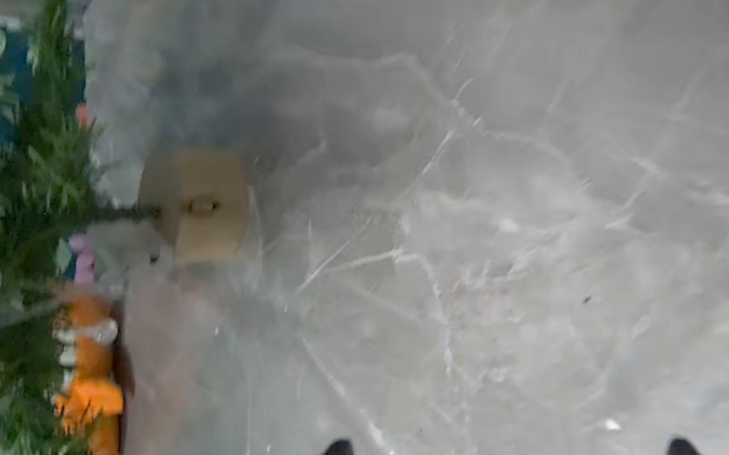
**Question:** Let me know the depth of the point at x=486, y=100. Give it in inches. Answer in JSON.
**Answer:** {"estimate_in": 11.3}

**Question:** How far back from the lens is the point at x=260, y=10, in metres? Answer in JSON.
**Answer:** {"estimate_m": 0.473}

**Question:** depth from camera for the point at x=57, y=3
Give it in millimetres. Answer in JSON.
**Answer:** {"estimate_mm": 381}

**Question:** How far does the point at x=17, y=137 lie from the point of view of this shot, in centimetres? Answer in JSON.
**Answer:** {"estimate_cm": 37.4}

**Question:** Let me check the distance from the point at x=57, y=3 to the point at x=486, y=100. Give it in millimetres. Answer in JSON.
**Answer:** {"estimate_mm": 265}

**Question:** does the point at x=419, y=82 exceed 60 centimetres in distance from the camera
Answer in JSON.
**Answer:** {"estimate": false}

